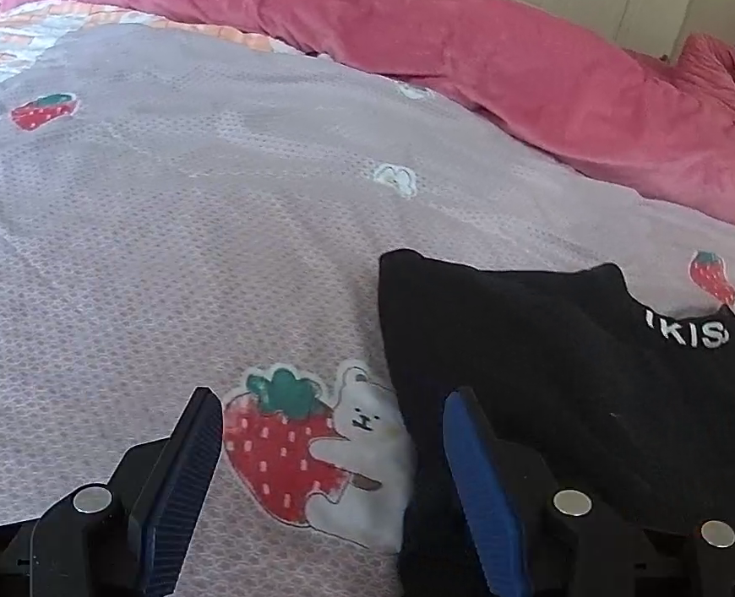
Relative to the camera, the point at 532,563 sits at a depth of 6.8 cm.
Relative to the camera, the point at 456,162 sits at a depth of 42.4 cm.
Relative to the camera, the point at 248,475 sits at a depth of 17.5 cm.
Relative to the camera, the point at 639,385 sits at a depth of 25.6 cm.
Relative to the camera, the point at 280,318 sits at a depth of 24.1 cm.
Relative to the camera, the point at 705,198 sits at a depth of 49.2 cm.
